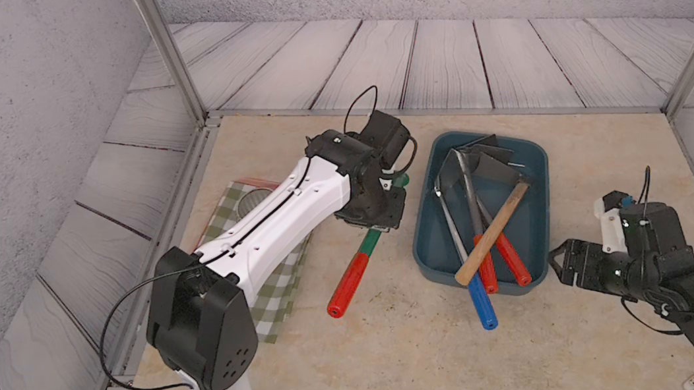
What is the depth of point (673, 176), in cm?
111.0
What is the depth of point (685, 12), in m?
1.06
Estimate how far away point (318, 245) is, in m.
1.00
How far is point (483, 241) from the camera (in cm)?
87.4
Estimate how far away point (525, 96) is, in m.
1.25
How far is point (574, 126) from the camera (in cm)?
121.1
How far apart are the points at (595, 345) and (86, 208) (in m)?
0.90
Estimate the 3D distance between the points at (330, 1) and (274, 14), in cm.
13.0
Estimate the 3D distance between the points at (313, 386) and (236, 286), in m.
0.45
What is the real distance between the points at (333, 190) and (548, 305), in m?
0.55
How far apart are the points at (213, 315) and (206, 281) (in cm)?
5.7
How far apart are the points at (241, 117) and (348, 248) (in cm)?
48.3
